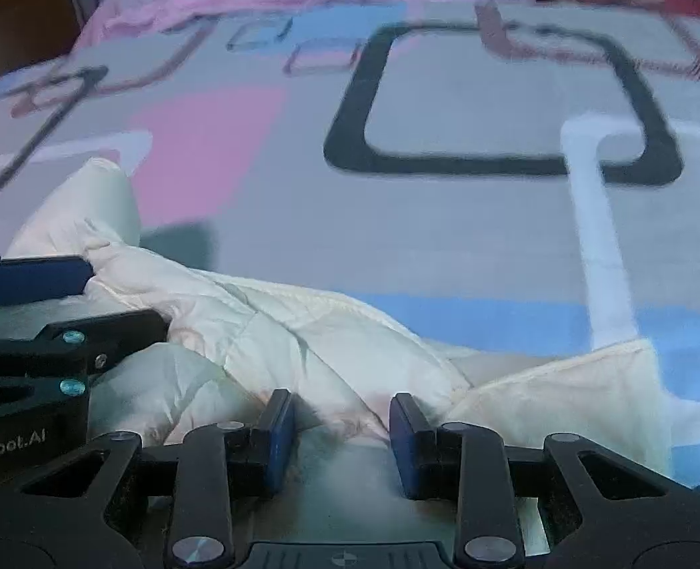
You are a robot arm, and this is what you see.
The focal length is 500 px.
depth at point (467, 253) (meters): 0.248
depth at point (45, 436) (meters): 0.117
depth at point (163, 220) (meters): 0.296
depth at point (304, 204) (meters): 0.287
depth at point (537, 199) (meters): 0.266
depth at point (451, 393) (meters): 0.155
